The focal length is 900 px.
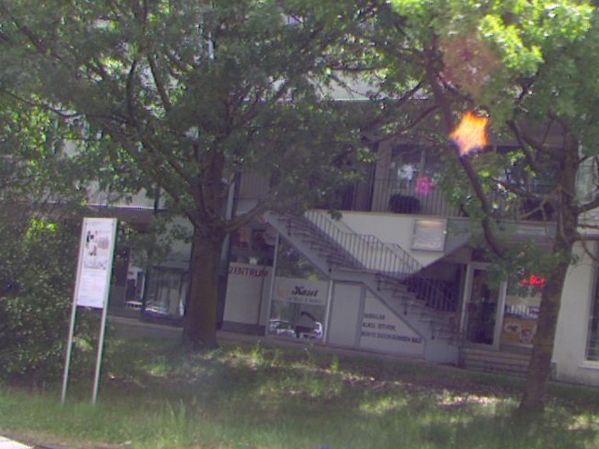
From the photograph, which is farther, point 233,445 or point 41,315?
point 41,315

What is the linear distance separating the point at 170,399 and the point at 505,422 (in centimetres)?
478

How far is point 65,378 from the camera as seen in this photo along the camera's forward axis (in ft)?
37.1

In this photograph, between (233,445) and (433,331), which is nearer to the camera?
(233,445)

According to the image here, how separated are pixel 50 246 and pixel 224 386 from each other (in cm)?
345

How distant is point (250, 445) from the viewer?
28.0 ft

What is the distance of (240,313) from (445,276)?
6.65 metres

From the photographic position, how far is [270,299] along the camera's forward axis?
1107 inches

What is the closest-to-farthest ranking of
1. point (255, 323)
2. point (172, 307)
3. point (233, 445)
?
point (233, 445), point (255, 323), point (172, 307)

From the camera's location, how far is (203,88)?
10.1 meters

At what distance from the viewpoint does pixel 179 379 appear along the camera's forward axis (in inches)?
567

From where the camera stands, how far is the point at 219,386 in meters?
13.9

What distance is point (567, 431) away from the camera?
12284 millimetres

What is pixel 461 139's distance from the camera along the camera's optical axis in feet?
32.0

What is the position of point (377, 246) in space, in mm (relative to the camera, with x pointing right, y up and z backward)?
(2193, -608, -24958)

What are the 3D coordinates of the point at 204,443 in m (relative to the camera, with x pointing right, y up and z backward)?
(-0.89, -2.00, -8.45)

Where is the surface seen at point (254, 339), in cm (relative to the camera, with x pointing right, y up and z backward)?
(-120, -296, -2384)

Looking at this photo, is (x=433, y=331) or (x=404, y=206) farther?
(x=404, y=206)

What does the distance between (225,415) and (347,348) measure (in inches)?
500

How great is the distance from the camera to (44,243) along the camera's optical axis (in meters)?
11.5

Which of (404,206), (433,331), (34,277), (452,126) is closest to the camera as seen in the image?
(452,126)

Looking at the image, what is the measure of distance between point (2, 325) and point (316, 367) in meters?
6.98

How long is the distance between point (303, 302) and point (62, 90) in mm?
14636
